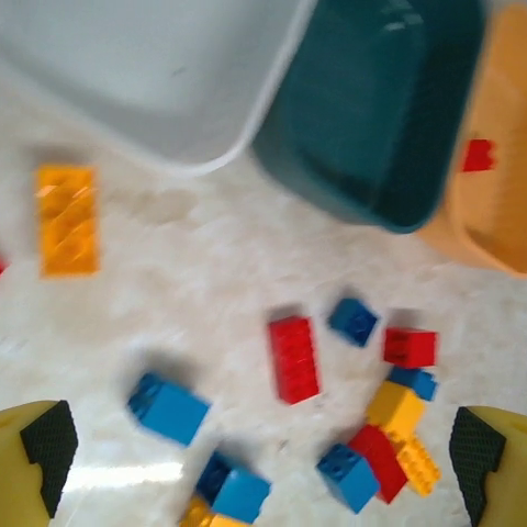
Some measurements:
When the blue lego at (165, 406) is pulled away from the red lego at (290, 334), which side of the blue lego at (165, 406) goes last, right or left? Right.
Putting the red lego at (290, 334) and the blue lego at (165, 406) in a lunchbox without changing their sideways order in the image, on which side does the blue lego at (165, 406) end up: left or right? Left.
